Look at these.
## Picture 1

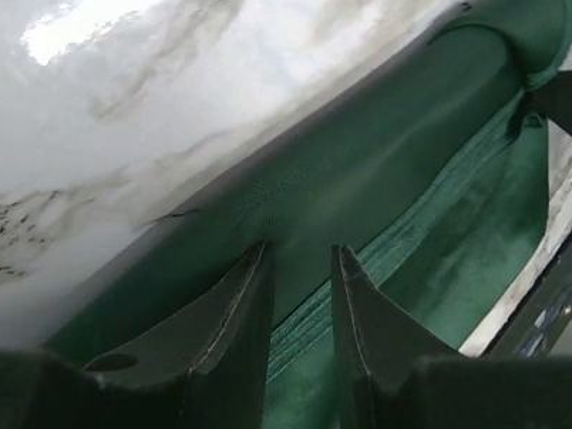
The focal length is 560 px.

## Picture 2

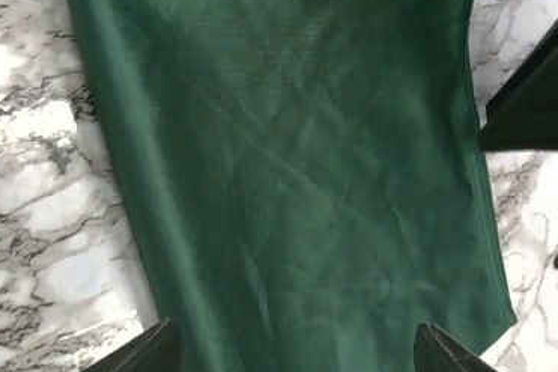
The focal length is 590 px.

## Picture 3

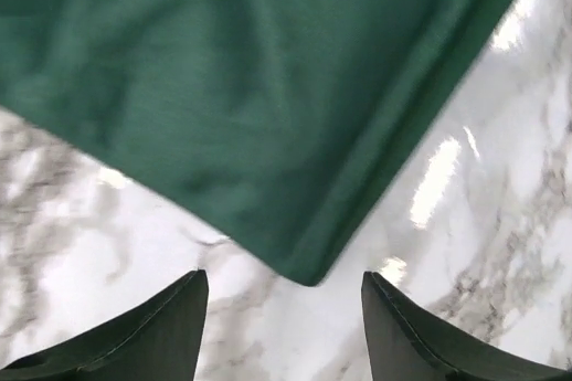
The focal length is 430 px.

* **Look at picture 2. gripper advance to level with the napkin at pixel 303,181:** 12 cm
